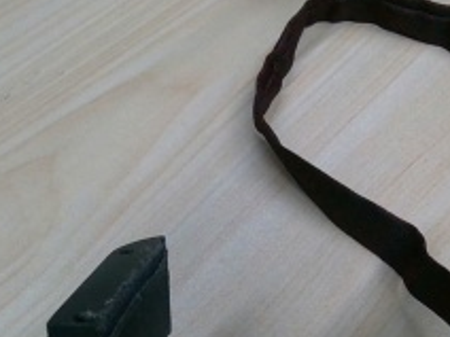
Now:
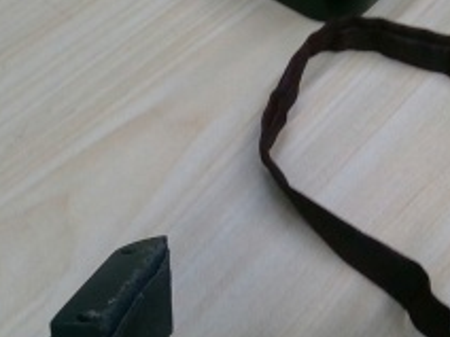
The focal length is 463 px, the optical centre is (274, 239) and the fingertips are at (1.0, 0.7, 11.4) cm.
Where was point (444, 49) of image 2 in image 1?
[442, 20]
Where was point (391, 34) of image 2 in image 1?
[389, 4]
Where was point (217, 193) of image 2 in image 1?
[209, 157]
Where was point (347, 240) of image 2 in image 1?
[340, 205]
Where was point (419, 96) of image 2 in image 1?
[415, 68]
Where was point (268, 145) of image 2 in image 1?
[262, 110]
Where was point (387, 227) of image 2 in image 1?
[382, 194]
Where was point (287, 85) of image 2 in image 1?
[283, 50]
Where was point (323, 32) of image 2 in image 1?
[321, 0]
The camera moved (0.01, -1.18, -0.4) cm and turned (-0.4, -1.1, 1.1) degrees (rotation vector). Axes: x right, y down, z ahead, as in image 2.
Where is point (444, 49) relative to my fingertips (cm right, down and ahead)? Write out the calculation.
Same point in image 1: (442, 20)
Lens distortion: small
Corrected for the turn = (442, 20) rotated by (0.4, 1.1, -1.1) degrees = (448, 11)
Parallax in y = 11 − 49 = -38 px
Pixels from centre = 11 − 239 = -228 px
Depth = (focal length × move down − pixels from centre × move ahead) / parallax = (463 × (-1.18) − (-228) × (-0.4)) / (-38) = (-546.34 − 91.2) / (-38) = -637.54 / (-38) = 16.8 cm
Right of the camera = (x − centre x) × depth / focal length = (444 − 274) × 16.8 / 463 = 6.2 cm
Down from the camera = (y − centre y) × depth / focal length = (49 − 239) × 16.8 / 463 = -6.9 cm
Offset = (right, down, depth) − fingertips = (6.2, -6.9, 16.8) − (1.0, 0.7, 11.4) = (5.2, -7.6, 5.4) cm
Between the fingers? no
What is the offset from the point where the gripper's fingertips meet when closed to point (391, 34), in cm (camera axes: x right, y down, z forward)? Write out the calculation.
Same point in image 1: (389, 4)
Lens distortion: small
Corrected for the turn = (389, 4) rotated by (0.4, 1.1, -1.1) degrees = (394, -4)
Parallax in y = -4 − 34 = -38 px
Pixels from centre = -4 − 239 = -243 px
Depth = (focal length × move down − pixels from centre × move ahead) / parallax = (463 × (-1.18) − (-243) × (-0.4)) / (-38) = (-546.34 − 97.2) / (-38) = -643.54 / (-38) = 16.9 cm
Right of the camera = (x − centre x) × depth / focal length = (391 − 274) × 16.9 / 463 = 4.3 cm
Down from the camera = (y − centre y) × depth / focal length = (34 − 239) × 16.9 / 463 = -7.5 cm
Offset = (right, down, depth) − fingertips = (4.3, -7.5, 16.9) − (1.0, 0.7, 11.4) = (3.3, -8.2, 5.5) cm
Between the fingers? no
